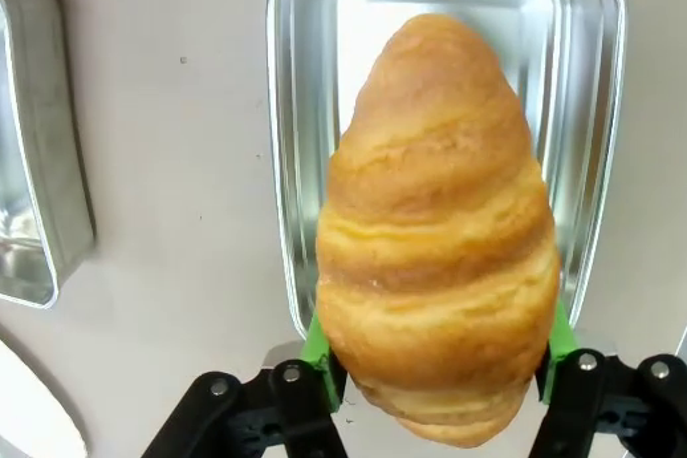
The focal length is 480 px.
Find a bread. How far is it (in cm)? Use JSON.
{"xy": [438, 256], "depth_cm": 10.4}
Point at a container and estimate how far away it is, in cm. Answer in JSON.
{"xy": [40, 229], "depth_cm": 19.0}
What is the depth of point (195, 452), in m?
0.08
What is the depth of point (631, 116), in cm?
22.0
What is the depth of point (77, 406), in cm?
31.5
